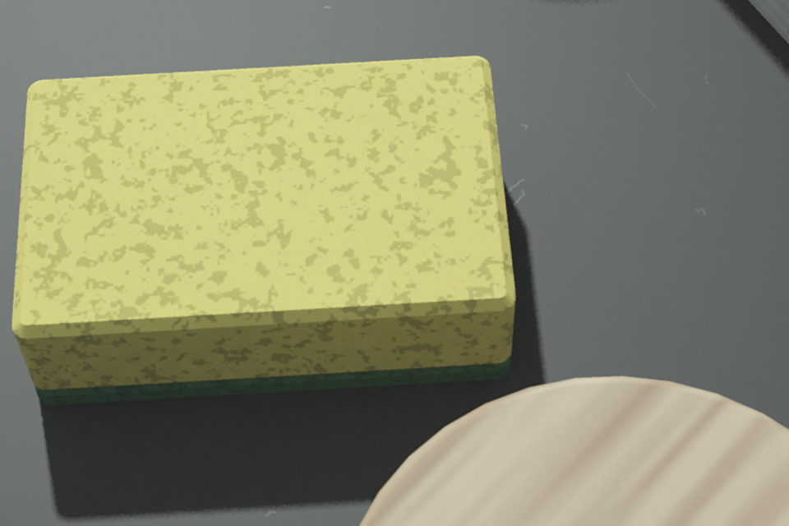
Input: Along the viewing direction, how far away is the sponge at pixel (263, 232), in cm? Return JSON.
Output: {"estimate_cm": 38.0}
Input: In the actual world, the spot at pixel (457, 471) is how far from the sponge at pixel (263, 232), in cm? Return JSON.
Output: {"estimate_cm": 13.1}
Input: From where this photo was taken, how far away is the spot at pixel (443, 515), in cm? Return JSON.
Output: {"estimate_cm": 25.5}
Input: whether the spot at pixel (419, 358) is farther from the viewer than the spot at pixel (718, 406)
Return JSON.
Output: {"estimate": true}
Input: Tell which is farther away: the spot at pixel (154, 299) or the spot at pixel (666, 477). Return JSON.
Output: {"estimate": "spot at pixel (154, 299)"}
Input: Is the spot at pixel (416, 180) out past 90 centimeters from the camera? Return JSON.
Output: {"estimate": false}
